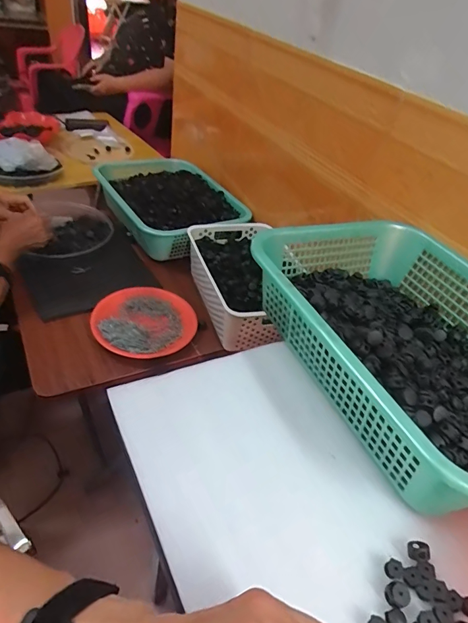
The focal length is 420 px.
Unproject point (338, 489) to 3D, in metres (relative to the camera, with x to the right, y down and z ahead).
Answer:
(0.097, 0.166, 0.387)

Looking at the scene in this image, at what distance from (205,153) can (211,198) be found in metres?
0.530

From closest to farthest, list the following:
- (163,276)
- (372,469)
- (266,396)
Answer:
(372,469) → (266,396) → (163,276)

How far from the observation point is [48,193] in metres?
1.137

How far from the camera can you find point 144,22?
1.793m

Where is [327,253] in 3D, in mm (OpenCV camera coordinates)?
(136, -85, 604)

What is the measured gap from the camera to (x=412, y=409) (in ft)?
1.257

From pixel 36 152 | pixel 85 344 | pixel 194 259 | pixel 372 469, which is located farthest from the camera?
pixel 36 152

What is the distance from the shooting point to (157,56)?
6.566ft

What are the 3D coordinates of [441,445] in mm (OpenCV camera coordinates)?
(189, 122, 377)

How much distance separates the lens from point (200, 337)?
800 millimetres

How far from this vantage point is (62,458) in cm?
127.6

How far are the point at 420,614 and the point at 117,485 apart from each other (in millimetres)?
913

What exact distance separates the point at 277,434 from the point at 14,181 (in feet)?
3.345

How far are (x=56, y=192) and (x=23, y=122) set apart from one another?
0.388m

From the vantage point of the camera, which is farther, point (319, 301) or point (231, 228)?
point (231, 228)

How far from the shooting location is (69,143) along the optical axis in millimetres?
1379

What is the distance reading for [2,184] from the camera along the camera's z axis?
3.574ft

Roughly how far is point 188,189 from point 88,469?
2.506ft

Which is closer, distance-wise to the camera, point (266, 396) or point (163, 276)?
point (266, 396)

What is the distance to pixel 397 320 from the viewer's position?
53.1cm

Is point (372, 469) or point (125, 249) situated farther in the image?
point (125, 249)

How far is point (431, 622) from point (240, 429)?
0.685 feet
